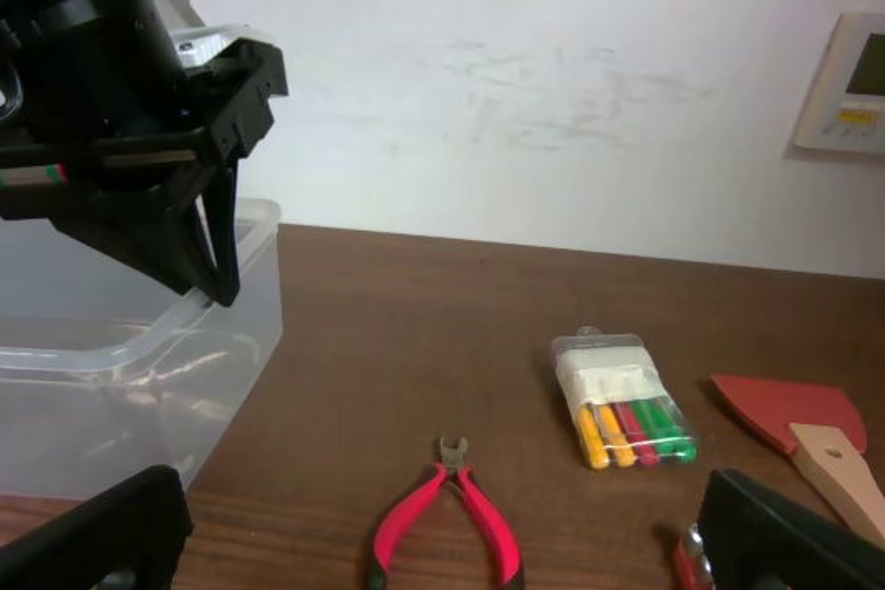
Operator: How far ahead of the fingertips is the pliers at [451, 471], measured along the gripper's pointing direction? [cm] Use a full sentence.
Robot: The gripper's remaining advance to be level with the pliers at [451, 471] is 17.0 cm.
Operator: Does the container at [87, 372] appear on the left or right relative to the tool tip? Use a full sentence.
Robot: Compared with the jaws, the container at [87, 372] is off to the left.
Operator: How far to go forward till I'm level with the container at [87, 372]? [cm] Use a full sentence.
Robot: For the fingertips to be even with the container at [87, 372], the arm must advance 11.2 cm.
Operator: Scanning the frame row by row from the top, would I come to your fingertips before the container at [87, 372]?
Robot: No.
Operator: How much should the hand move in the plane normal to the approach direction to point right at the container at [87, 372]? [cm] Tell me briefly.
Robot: Move 14.4 cm left and 4.7 cm down.
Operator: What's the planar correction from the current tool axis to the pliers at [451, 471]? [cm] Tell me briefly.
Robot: It's 0.7 cm right and 15.0 cm down.
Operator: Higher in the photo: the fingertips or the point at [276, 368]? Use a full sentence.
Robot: In the photo, the point at [276, 368] appears higher than the fingertips.
